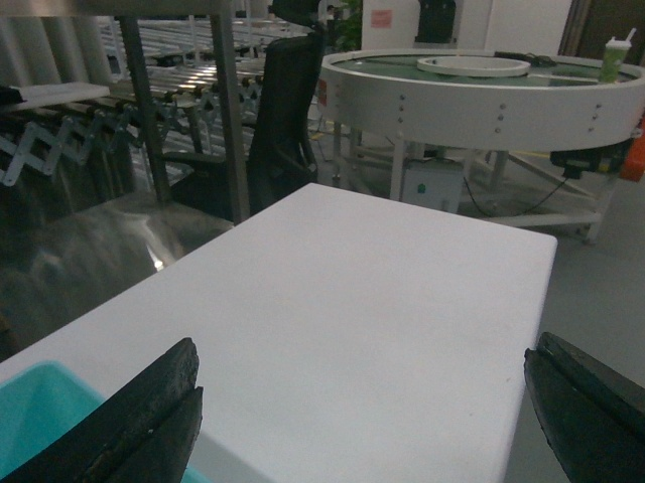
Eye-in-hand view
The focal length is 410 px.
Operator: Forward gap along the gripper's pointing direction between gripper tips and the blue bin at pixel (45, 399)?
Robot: Measured along the approach axis, the fingertips are short of the blue bin at pixel (45, 399) by 12.9 centimeters.
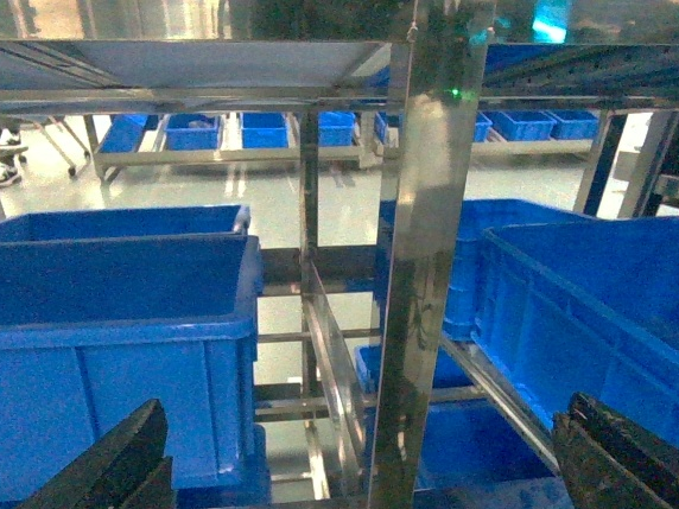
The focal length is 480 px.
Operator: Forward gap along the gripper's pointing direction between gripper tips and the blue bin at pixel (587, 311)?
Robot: Measured along the approach axis, the fingertips are short of the blue bin at pixel (587, 311) by 29.1 centimeters.
